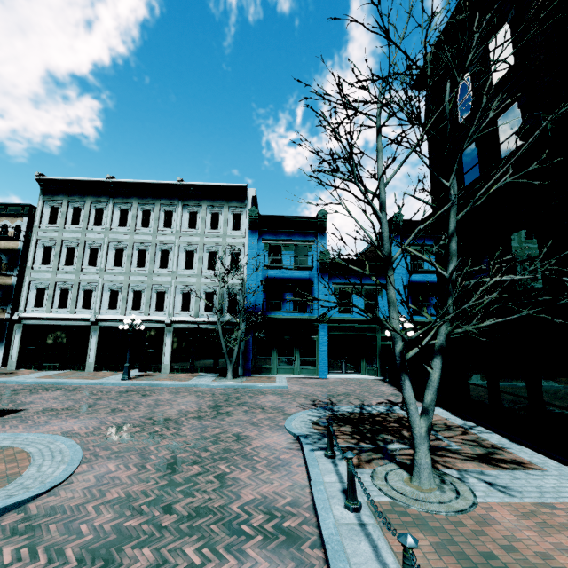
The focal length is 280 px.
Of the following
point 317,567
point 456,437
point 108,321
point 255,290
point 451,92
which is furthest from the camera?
point 108,321

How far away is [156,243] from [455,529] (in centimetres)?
2108

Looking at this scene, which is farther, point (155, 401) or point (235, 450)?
point (155, 401)

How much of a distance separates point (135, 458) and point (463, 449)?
8.30m

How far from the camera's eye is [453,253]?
20.6ft

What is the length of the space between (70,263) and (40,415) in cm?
1368

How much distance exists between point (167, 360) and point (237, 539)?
16.6 meters

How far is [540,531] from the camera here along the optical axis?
441 centimetres

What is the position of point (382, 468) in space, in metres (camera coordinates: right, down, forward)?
(2.16, 4.05, 6.25)

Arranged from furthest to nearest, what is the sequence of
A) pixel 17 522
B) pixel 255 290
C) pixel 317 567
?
pixel 255 290, pixel 17 522, pixel 317 567

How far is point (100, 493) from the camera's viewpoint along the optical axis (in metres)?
5.33

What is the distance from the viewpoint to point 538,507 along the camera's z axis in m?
5.03

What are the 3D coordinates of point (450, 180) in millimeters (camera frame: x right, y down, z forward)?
(3703, -2301, 6320)

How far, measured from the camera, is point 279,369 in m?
18.9

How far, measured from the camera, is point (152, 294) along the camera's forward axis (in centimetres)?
1992

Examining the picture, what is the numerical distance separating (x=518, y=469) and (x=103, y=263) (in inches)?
916

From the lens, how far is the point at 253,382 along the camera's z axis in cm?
1658

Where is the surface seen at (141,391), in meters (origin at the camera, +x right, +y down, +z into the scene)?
(-6.96, 5.27, 13.88)

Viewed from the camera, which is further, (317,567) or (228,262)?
(228,262)

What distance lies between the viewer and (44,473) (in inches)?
232

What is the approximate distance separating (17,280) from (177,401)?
17801mm

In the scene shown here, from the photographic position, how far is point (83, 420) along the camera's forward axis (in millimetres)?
9461

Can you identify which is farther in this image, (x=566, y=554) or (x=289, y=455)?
(x=289, y=455)
